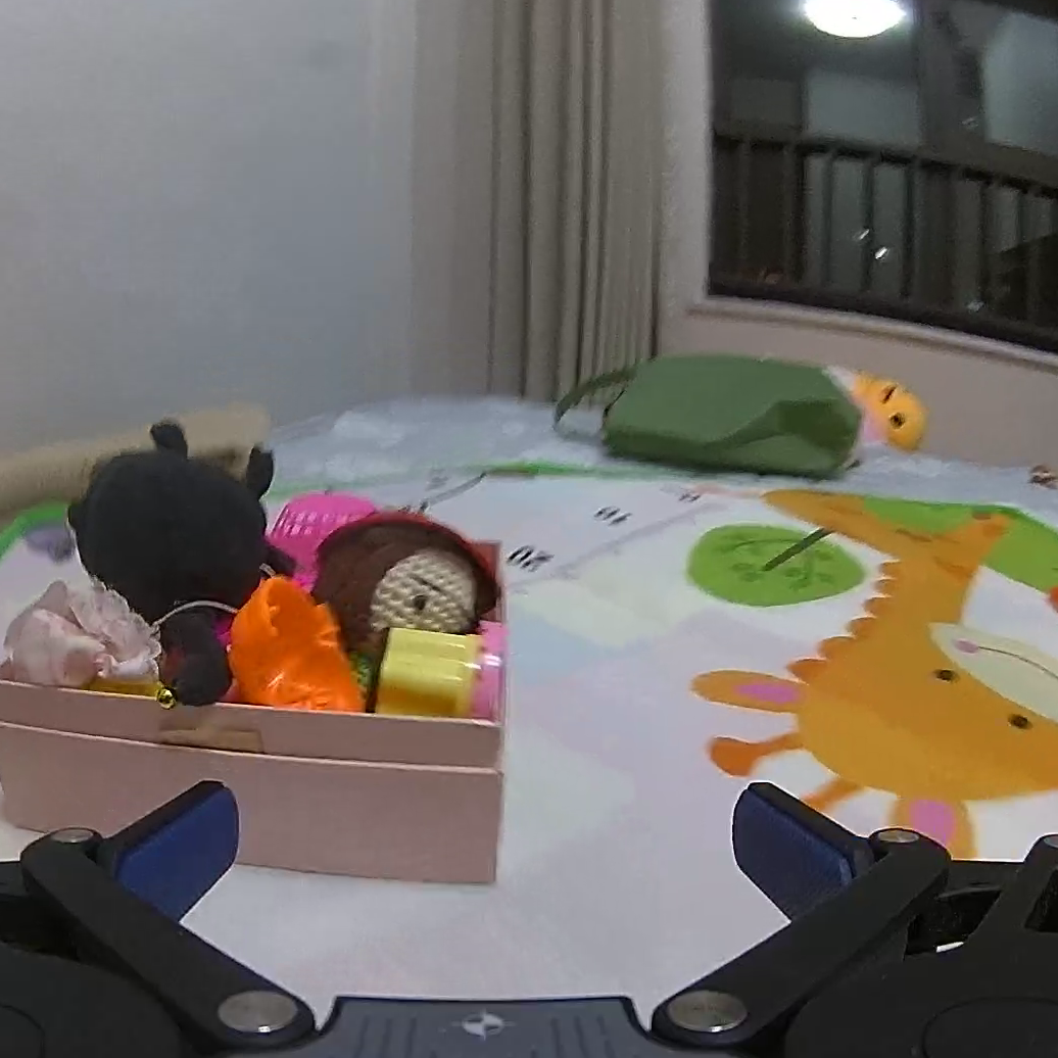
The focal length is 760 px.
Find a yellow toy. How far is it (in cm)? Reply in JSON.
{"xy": [426, 673], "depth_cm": 25.2}
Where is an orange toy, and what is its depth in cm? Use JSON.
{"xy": [292, 657], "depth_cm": 25.0}
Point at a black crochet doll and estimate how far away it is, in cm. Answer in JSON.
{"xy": [175, 539], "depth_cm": 26.8}
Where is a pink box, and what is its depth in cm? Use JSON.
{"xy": [268, 785], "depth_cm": 24.4}
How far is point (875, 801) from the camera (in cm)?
28.9
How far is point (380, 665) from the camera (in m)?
0.258
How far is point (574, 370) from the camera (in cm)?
211.0
